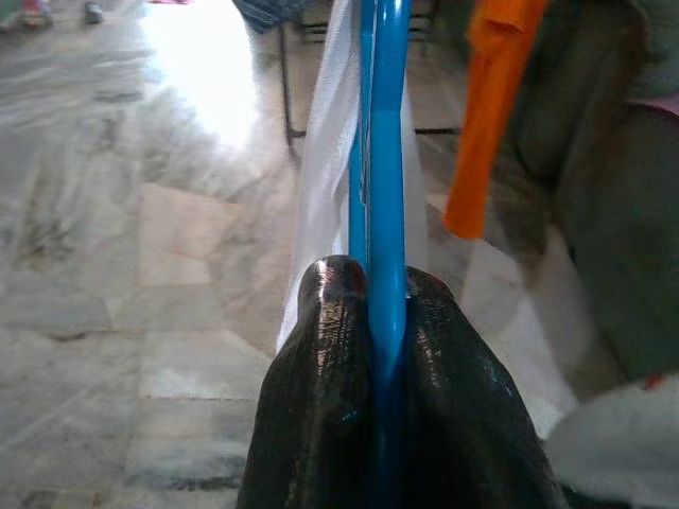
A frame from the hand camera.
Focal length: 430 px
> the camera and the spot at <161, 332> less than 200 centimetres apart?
Yes
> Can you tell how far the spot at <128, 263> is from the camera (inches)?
Approximately 40.2 inches
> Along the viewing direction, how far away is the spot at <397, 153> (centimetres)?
Approximately 8.6 centimetres
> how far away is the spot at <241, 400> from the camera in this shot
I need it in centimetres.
Approximately 81.1 centimetres
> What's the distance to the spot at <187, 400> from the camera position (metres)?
Approximately 0.815 metres
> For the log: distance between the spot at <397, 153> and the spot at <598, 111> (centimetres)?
Approximately 93.8 centimetres
